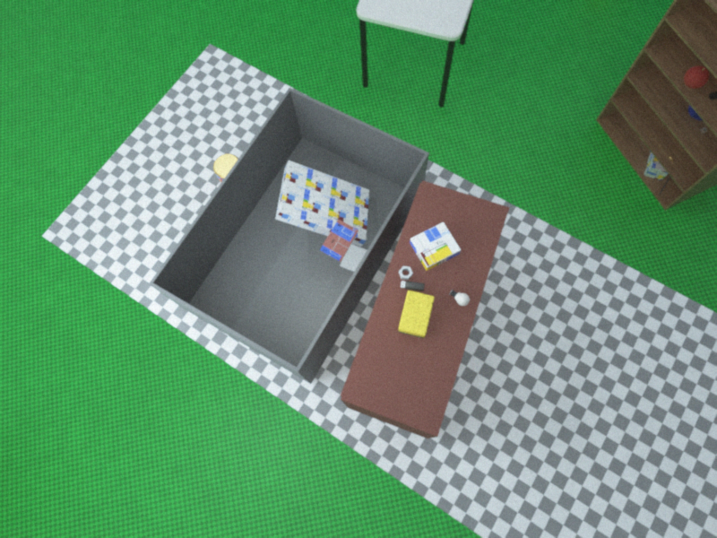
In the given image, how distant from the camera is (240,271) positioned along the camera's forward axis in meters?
1.43

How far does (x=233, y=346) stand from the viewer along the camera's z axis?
1.37 m

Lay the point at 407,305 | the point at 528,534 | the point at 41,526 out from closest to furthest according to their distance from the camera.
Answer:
the point at 407,305
the point at 528,534
the point at 41,526

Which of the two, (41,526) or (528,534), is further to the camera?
(41,526)

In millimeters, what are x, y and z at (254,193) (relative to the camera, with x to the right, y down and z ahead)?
(-284, -206, 1441)

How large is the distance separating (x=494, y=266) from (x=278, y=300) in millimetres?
579

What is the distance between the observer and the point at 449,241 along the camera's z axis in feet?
3.75

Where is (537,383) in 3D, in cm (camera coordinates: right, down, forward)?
(44.0, 28.1, 130.5)

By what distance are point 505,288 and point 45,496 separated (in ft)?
6.23

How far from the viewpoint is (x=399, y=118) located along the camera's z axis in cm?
250.6

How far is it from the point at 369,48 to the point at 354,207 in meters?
1.55

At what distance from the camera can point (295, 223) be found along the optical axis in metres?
1.32

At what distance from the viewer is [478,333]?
4.431ft

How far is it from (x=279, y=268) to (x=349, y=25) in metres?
1.78

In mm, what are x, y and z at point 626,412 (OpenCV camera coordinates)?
(644, 344, 1275)

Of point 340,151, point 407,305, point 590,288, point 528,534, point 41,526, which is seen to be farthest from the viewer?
point 41,526

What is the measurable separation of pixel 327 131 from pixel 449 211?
44.6 cm

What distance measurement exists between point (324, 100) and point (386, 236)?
4.847 feet

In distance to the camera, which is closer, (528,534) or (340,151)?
(528,534)

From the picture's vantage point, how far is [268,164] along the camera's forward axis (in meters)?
1.44

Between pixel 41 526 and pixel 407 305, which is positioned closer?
pixel 407 305

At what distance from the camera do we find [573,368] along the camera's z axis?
1.31 metres

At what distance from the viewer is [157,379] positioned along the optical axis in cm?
215.9
